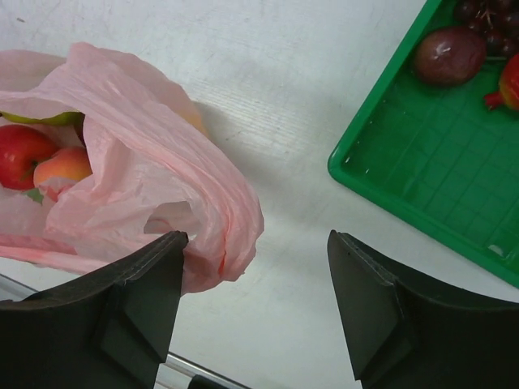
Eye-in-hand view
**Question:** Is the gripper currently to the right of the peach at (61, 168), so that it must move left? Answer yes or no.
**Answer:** yes

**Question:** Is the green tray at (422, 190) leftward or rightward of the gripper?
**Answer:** right

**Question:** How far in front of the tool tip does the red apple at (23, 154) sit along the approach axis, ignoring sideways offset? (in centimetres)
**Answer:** 16.2 cm

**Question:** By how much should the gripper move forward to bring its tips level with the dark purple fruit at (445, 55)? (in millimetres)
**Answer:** 209 mm

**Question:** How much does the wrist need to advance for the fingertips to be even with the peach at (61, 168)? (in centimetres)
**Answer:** 14.6 cm

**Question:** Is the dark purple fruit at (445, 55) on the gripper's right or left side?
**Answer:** right

